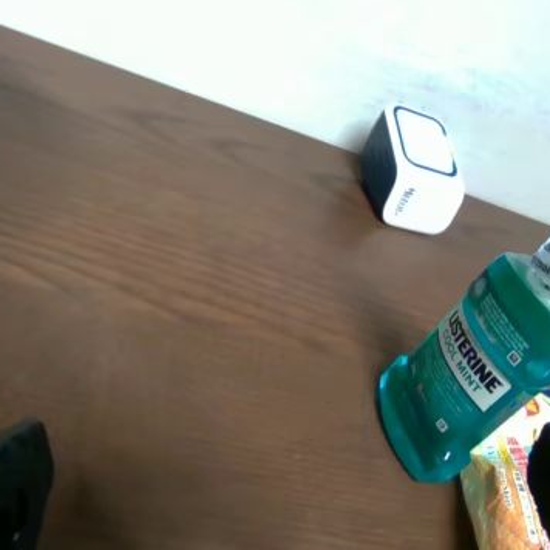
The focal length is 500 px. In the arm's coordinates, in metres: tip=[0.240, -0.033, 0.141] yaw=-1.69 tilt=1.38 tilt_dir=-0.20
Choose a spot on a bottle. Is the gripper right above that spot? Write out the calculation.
Bottle: at (512, 339)
Going straight down, the gripper lands: below the picture
Offset right in the picture ≈ 0.136 m
Offset up in the picture ≈ 0.117 m
Picture right, in the arm's axes = (cos(yaw), sin(yaw)) = (cos(-1.69), sin(-1.69)) = (-0.119, -0.993)
Picture up, in the arm's axes = (-sin(yaw), cos(yaw)) = (0.993, -0.119)
Move = offset right × picture right + offset up × picture up = 0.136 × (-0.119, -0.993) + 0.117 × (0.993, -0.119) = (0.100, -0.149) m
Goal = tip + move = (0.240, -0.033) + (0.100, -0.149) = (0.340, -0.182) m
Distance to move = √(0.100² + (-0.149)²) = 0.179 m
Lined up (within 0.02 m)? 0.179 ≥ 0.02, so no
